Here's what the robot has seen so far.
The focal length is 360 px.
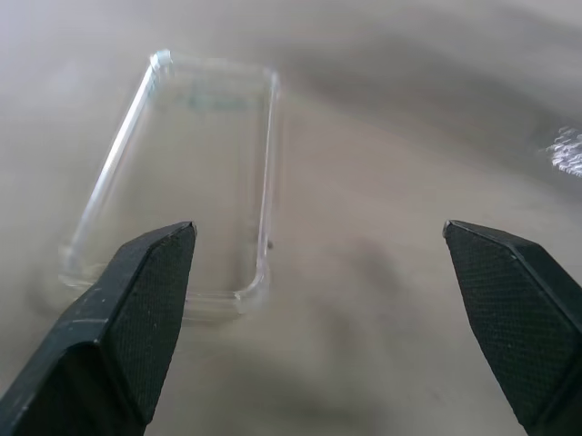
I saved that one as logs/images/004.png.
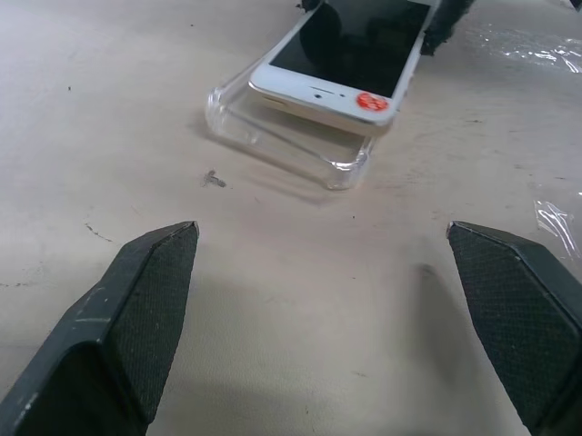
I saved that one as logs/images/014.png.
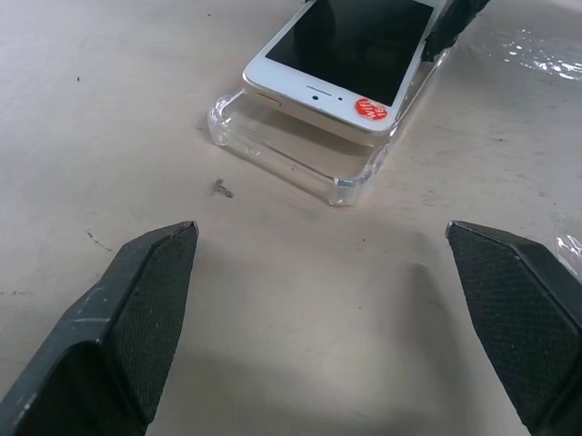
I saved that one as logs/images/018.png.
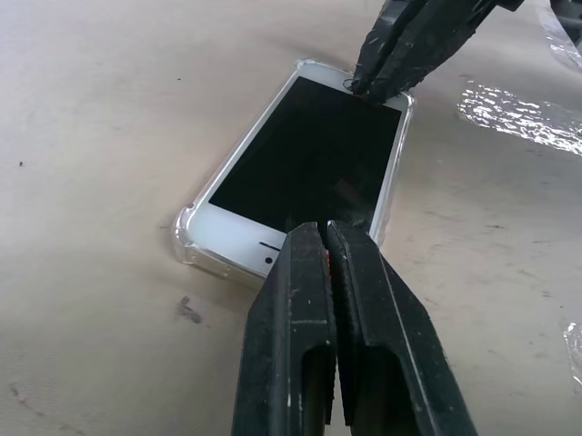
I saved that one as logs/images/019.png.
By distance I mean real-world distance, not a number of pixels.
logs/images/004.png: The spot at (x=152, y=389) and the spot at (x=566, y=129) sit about 9 in from each other.
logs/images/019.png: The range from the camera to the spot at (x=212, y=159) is 5 in.
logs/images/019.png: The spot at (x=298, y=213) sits 5 in from the camera.
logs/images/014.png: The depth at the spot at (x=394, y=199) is 5 in.
